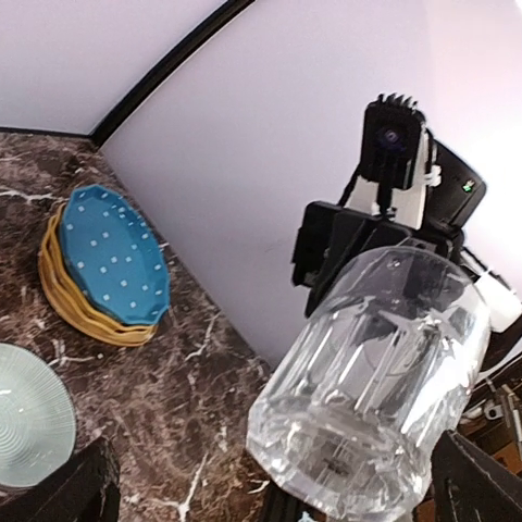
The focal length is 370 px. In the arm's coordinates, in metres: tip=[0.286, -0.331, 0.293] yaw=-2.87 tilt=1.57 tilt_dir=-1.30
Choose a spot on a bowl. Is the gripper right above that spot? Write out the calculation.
Bowl: at (17, 402)
Spot straight below the gripper: below the image
Gap right in the image: about -0.051 m
Gap up in the image: about 0.109 m
Image right, in the arm's axes = (cos(yaw), sin(yaw)) = (cos(-2.87), sin(-2.87)) = (-0.963, -0.268)
Image up, in the arm's axes = (-sin(yaw), cos(yaw)) = (0.268, -0.963)
Move = gap right * image right + gap up * image up = -0.051 * (-0.963, -0.268) + 0.109 * (0.268, -0.963) = (0.078, -0.091) m
Target = tip + move = (0.286, -0.331) + (0.078, -0.091) = (0.364, -0.422) m
Distance to move = sqrt(0.078^2 + (-0.091)^2) = 0.120 m
Lined up (within 0.02 m)? 0.120 >= 0.02, so no
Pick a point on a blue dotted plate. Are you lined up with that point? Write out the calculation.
Blue dotted plate: at (111, 252)
Spot straight below the gripper: below the image
Gap right in the image: about -0.073 m
Gap up in the image: about 0.353 m
Image right, in the arm's axes = (cos(yaw), sin(yaw)) = (cos(-2.87), sin(-2.87)) = (-0.963, -0.268)
Image up, in the arm's axes = (-sin(yaw), cos(yaw)) = (0.268, -0.963)
Move = gap right * image right + gap up * image up = -0.073 * (-0.963, -0.268) + 0.353 * (0.268, -0.963) = (0.165, -0.320) m
Target = tip + move = (0.286, -0.331) + (0.165, -0.320) = (0.451, -0.651) m
Distance to move = sqrt(0.165^2 + (-0.320)^2) = 0.360 m
Lined up (within 0.02 m)? 0.360 >= 0.02, so no
